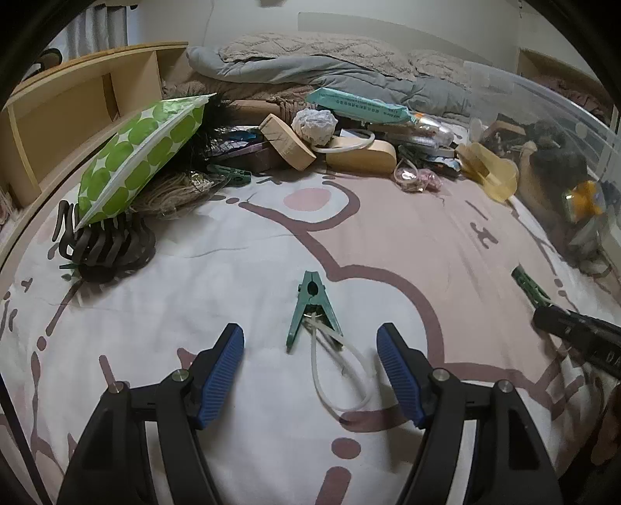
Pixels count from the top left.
In this picture, how far from the camera is the green clothespin located at (311,308)?
Options: 0.140 m | 0.274 m | 1.043 m | 0.534 m
0.140 m
Camera-to-spot at (482,110) range?
Options: 0.247 m | 0.594 m | 0.160 m | 0.383 m
0.594 m
Give me the depth of the pink-and-white bedspread located at (388,218).
Options: 0.057 m | 0.109 m | 0.395 m | 0.207 m
0.207 m
